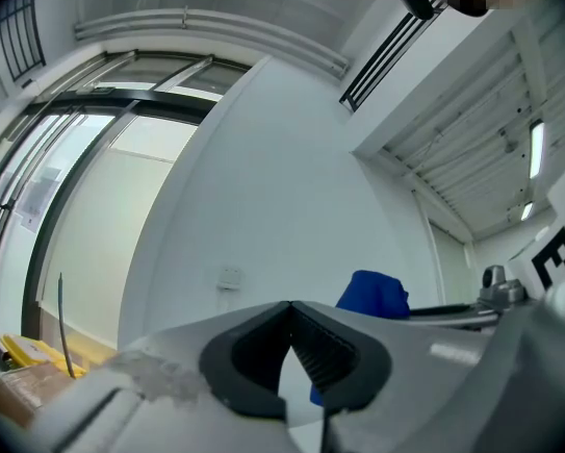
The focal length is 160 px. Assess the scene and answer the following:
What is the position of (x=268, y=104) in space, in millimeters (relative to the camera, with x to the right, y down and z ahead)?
(-118, -1012, 1097)

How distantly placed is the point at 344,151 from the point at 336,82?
2.43m

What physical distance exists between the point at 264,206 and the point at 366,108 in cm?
138.3

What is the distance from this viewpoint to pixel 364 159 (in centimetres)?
132.8

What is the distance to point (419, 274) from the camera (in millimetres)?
1050

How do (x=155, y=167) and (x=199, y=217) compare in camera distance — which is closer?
(x=199, y=217)

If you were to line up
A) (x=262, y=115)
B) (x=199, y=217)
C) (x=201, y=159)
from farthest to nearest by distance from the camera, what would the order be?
(x=262, y=115), (x=201, y=159), (x=199, y=217)

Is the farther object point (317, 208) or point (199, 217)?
point (317, 208)

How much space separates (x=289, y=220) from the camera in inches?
29.96

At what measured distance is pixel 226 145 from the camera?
78.3 cm

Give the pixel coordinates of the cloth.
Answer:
[375,295]

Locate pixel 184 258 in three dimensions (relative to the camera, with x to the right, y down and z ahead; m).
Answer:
(-0.362, 0.122, 0.525)

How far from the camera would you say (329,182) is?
98.1 cm

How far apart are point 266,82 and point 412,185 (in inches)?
81.48

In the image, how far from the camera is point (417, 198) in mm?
1576

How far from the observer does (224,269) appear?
0.57m

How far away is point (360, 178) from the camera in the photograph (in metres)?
1.16

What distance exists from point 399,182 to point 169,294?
85.45 inches
